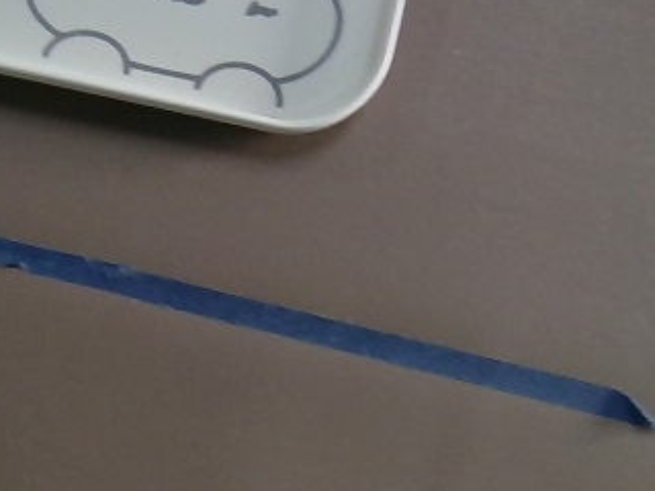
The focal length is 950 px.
range pixel (537, 88) to pixel (533, 381) (cm): 10
pixel (271, 324) depth from viewpoint (cm): 32
distance pixel (357, 314) to pixel (134, 1) (cm): 14
pixel (533, 381) observed depth (cm): 33
